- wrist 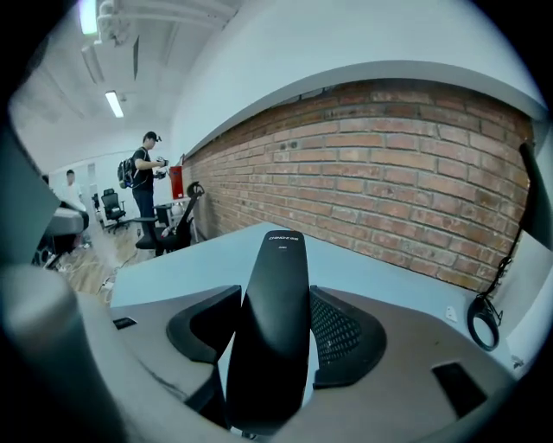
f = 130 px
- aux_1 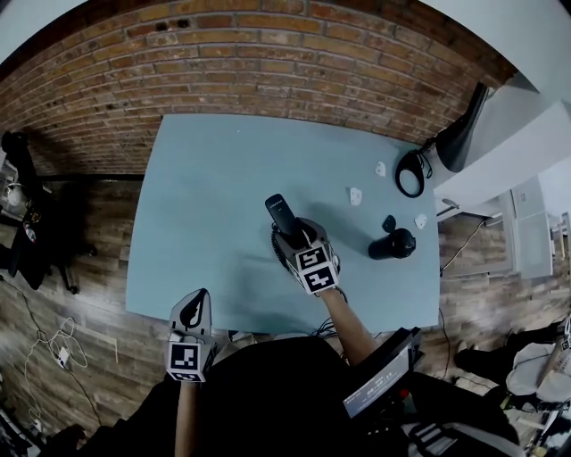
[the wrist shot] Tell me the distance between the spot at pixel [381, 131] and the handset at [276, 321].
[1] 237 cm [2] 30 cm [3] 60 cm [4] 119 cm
[3]
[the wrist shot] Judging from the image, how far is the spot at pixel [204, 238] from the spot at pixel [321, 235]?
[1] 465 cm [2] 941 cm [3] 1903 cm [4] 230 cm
[4]
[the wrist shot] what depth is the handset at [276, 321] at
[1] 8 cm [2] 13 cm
[1]
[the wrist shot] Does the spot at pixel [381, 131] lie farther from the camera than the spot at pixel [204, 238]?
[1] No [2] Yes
[1]
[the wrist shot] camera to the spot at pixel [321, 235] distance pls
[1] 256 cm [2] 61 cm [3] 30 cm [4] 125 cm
[2]
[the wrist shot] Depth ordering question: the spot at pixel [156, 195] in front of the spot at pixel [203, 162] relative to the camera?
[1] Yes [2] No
[2]
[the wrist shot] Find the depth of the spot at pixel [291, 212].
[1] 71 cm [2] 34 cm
[1]
